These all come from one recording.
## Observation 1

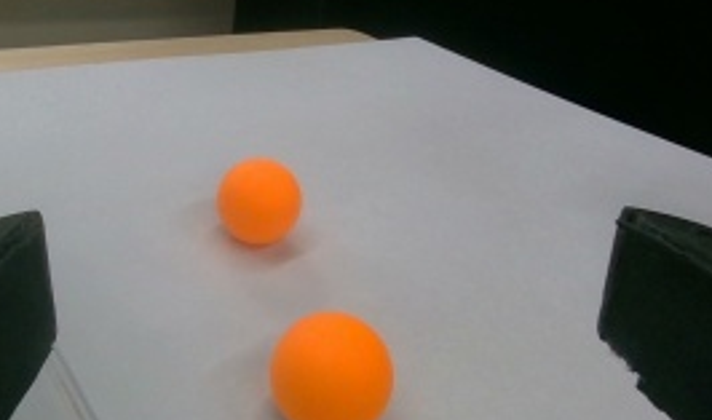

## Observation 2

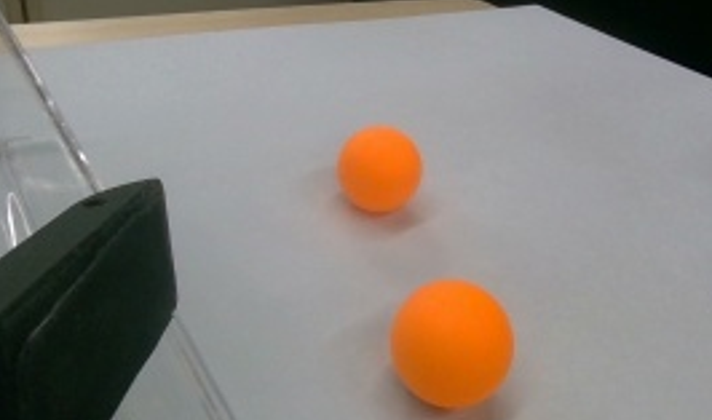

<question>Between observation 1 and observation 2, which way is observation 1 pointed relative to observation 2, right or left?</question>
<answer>Right</answer>
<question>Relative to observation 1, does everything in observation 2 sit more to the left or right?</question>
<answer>Right</answer>
